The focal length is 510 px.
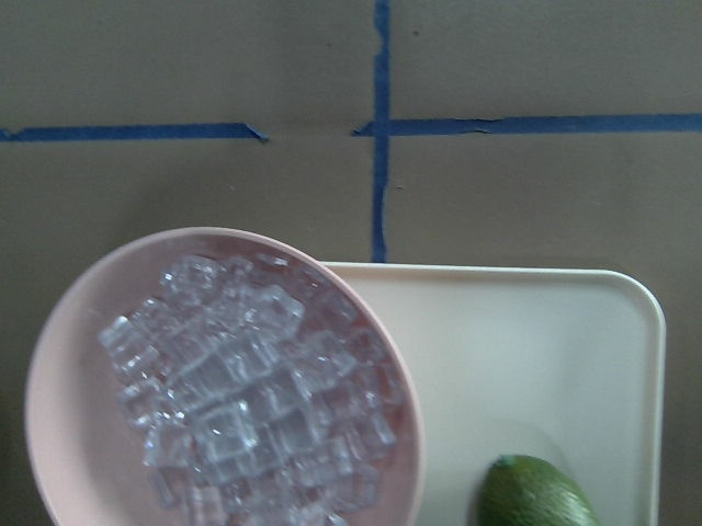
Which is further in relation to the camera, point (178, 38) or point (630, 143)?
point (178, 38)

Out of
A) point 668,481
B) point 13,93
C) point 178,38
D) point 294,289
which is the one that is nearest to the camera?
point 294,289

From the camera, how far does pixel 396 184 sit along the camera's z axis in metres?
0.325

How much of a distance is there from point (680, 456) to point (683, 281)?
107mm

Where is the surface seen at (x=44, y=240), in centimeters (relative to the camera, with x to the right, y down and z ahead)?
(-22.4, -1.5, 36.8)

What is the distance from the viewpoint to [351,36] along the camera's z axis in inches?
12.75

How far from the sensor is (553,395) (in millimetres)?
313

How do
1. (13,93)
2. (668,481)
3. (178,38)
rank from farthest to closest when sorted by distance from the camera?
(13,93)
(178,38)
(668,481)

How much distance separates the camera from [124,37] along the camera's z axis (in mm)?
348

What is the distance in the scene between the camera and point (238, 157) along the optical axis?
0.340 meters

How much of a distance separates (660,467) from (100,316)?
0.344m

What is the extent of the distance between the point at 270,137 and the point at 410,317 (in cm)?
15.0

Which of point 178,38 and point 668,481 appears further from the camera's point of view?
point 178,38

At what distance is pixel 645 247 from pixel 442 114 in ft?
0.480

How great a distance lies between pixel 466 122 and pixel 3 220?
13.30 inches

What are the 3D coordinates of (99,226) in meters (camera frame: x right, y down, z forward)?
(-0.180, -0.025, 0.360)

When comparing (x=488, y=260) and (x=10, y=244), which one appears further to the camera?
(x=10, y=244)

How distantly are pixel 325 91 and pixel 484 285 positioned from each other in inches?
6.32

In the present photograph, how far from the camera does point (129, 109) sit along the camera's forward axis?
1.151 ft

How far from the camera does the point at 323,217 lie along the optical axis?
0.334m

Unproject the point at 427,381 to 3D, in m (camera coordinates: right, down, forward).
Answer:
(0.048, 0.077, 0.325)

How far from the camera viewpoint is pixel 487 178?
316 millimetres

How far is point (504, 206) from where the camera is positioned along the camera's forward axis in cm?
31.5
